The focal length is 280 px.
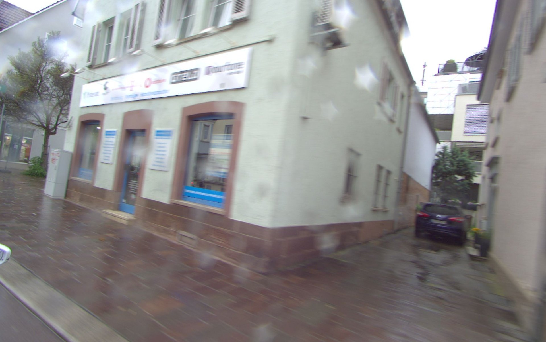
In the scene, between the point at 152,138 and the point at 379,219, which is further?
the point at 379,219

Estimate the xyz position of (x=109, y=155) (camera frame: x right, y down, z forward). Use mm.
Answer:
(-4461, -602, 7600)

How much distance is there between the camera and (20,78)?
13775mm

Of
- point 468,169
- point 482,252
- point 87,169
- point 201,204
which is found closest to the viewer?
point 201,204

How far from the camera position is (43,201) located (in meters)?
8.33

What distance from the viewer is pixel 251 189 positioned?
4.72 meters

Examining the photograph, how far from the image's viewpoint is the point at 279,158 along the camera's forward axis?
14.7 feet

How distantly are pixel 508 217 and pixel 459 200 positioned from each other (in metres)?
15.2

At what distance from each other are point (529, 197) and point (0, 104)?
19516mm

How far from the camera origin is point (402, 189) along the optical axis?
12.5 metres

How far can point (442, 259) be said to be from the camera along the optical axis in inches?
306

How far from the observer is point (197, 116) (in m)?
5.88

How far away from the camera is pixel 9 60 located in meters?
14.0

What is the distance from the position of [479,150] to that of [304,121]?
25.1 meters

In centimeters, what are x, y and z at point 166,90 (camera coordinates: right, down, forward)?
(-245, -192, 635)

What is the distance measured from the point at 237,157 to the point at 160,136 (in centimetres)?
245

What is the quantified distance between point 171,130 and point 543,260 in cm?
656

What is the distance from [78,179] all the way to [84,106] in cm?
223

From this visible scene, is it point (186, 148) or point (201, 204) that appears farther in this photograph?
point (186, 148)

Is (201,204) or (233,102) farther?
(201,204)

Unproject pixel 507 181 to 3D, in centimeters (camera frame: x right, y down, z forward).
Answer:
(564, 6, 680)

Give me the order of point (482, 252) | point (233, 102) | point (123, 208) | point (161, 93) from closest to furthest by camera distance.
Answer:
point (233, 102)
point (161, 93)
point (123, 208)
point (482, 252)

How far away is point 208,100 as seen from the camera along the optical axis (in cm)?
556
